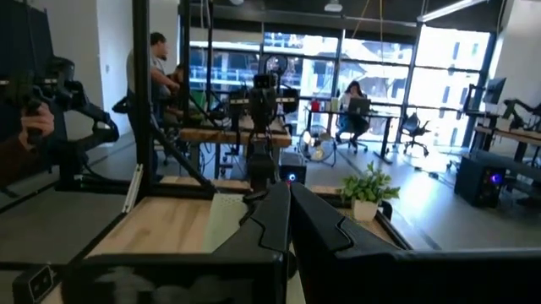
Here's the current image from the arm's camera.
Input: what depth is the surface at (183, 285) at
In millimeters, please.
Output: The depth is 36 mm.
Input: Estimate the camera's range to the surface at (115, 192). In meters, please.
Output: It's about 0.881 m away.
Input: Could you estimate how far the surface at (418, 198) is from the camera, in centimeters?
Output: Maybe 332.7 cm.
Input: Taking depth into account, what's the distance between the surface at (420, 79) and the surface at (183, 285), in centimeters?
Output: It comes to 582.8 cm.
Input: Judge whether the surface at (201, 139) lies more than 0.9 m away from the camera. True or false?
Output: true
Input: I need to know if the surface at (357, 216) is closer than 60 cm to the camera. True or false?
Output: false
